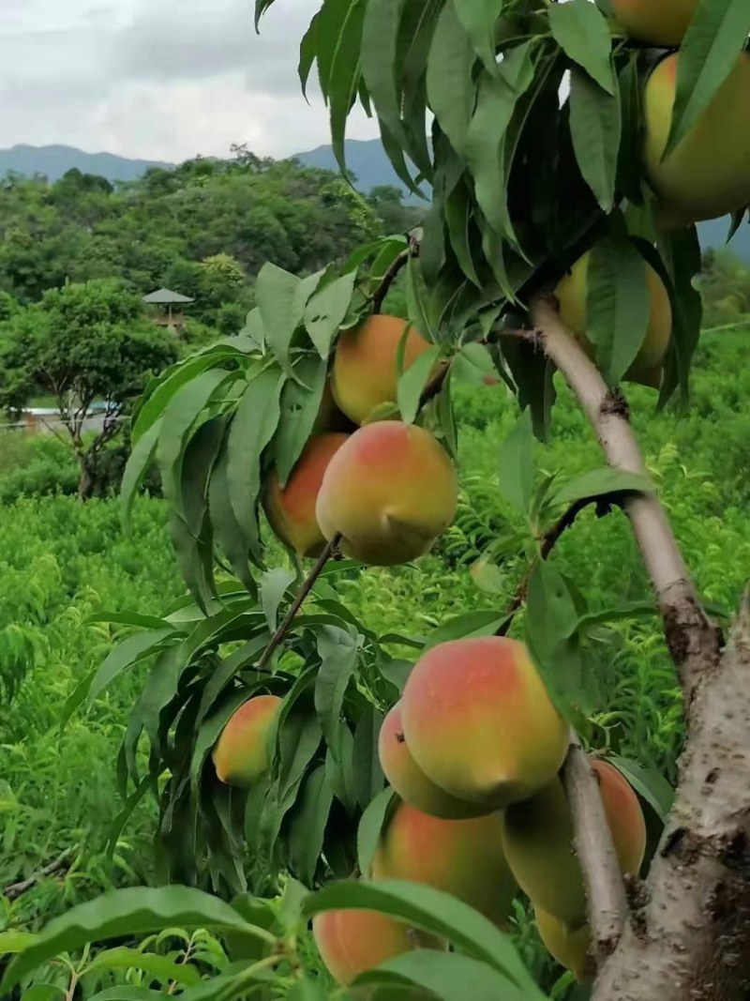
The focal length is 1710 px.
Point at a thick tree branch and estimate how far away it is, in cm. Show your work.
Position in the image: (640, 507)
Opposite edges: (541, 299), (706, 669)
Apparent size = sqrt((706 - 541)**2 + (669 - 299)**2) = 405 px
Physical size ~ 19.7 cm
Depth = focal length * physical size / apparent size = 1710 * 19.7 / 405 = 83.2 cm
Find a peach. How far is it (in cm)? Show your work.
Position in the image: (483, 720)
Opposite edges: (433, 646), (533, 793)
Apparent size = sqrt((533 - 433)**2 + (793 - 646)**2) = 178 px
Physical size ~ 8.8 cm
Depth = focal length * physical size / apparent size = 1710 * 8.8 / 178 = 84.5 cm
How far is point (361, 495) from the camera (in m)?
0.98
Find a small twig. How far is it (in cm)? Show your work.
Position in the image: (594, 853)
Opposite edges: (572, 731), (612, 951)
Apparent size = sqrt((612 - 572)**2 + (951 - 731)**2) = 224 px
Physical size ~ 10.4 cm
Depth = focal length * physical size / apparent size = 1710 * 10.4 / 224 = 79.4 cm
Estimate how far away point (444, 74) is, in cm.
90.4
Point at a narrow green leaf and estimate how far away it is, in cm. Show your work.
Position in the image: (430, 920)
Opposite edges: (332, 884), (542, 996)
Apparent size = sqrt((542 - 332)**2 + (996 - 884)**2) = 238 px
Physical size ~ 9.0 cm
Depth = focal length * physical size / apparent size = 1710 * 9.0 / 238 = 64.7 cm
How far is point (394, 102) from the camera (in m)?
0.96
